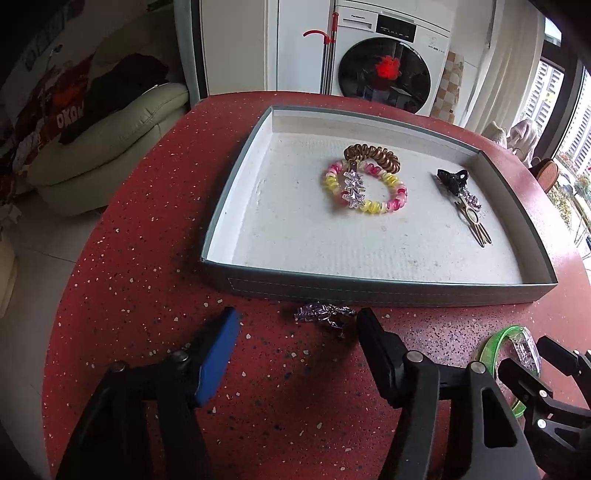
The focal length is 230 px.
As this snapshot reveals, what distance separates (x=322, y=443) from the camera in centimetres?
8.7

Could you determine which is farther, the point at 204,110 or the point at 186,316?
the point at 204,110

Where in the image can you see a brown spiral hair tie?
(373,155)

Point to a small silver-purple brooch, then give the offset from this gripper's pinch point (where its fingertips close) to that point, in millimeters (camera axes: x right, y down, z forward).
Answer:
(321,316), offset (13, 0, -9)

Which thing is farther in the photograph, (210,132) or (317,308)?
(210,132)

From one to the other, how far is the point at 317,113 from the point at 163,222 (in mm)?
197

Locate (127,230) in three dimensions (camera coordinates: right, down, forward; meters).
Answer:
(-0.153, -0.020, 0.163)

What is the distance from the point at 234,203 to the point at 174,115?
0.906m

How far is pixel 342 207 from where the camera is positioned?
0.568 feet

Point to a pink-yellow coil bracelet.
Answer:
(369, 188)

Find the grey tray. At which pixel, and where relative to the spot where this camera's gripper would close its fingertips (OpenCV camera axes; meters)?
(369, 292), offset (0.037, -0.015, -0.020)

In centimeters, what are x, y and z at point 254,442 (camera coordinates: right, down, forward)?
(-2.3, 9.8, 8.6)

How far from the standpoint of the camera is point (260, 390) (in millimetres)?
103

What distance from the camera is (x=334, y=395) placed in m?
0.102

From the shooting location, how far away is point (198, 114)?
301mm

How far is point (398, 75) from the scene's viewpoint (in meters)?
0.804

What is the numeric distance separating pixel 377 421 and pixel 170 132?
1.296 ft

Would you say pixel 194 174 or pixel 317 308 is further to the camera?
pixel 194 174

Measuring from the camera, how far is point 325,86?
0.792 m

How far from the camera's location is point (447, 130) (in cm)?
32.7

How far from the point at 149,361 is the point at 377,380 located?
127 millimetres
